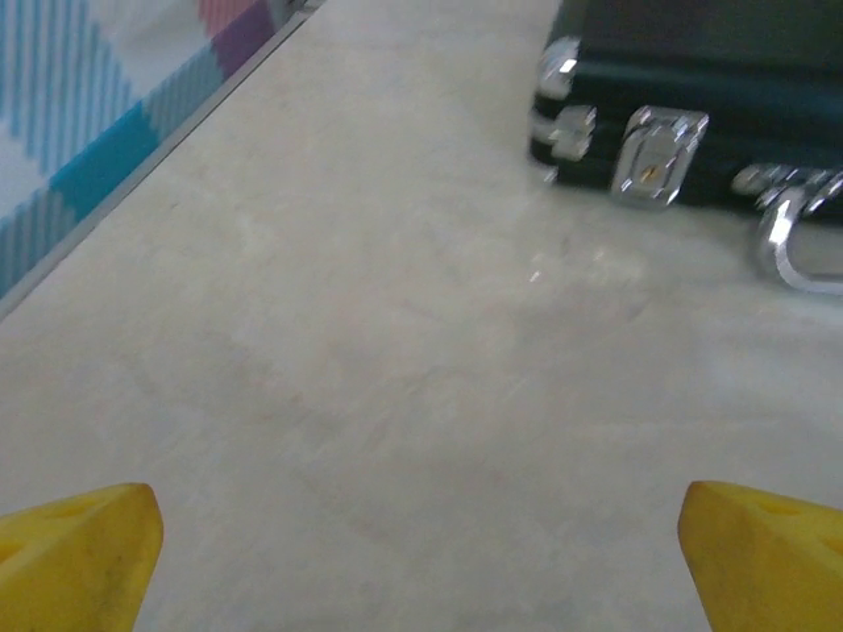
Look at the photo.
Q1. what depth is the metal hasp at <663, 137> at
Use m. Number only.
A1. 0.197

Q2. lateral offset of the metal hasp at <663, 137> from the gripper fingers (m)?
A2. right 0.095

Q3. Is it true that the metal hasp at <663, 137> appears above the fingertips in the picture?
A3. yes

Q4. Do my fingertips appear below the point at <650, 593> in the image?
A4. no

